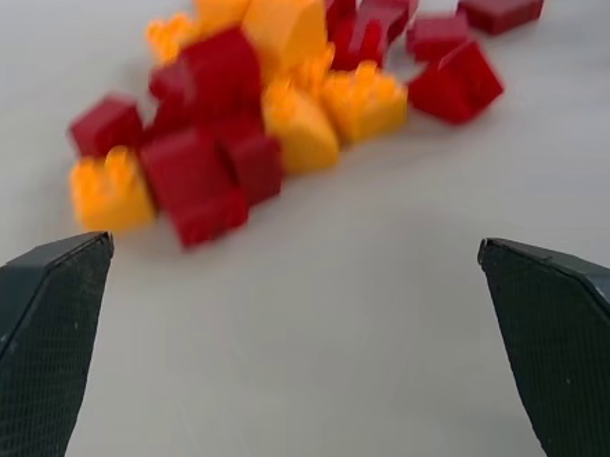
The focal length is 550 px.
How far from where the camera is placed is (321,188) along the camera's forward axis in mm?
241

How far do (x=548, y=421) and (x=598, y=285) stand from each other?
0.88 inches

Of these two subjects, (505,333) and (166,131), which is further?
(166,131)

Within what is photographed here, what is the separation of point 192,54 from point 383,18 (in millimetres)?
130

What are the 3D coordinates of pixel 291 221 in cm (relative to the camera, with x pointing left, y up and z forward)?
(0.6, 0.3, 22.7)

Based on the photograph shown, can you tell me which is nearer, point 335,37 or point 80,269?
point 80,269

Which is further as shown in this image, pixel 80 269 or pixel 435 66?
pixel 435 66

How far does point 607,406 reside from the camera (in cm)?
7.1

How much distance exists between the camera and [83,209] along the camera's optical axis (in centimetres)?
21.7

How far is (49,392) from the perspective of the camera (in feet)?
0.23

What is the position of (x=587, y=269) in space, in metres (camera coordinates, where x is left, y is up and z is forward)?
(-0.039, -0.006, 0.080)

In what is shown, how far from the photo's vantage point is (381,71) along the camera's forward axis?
27.7cm

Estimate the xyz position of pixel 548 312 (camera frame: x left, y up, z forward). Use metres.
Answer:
(-0.036, -0.012, 0.083)

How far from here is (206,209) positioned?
21.3 cm

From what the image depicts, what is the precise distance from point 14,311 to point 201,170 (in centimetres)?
15.8

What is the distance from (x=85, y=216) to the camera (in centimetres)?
21.6

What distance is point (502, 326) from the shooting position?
0.10 metres

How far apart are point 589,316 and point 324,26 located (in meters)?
0.22

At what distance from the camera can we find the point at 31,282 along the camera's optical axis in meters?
0.07

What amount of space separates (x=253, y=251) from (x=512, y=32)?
0.22 m
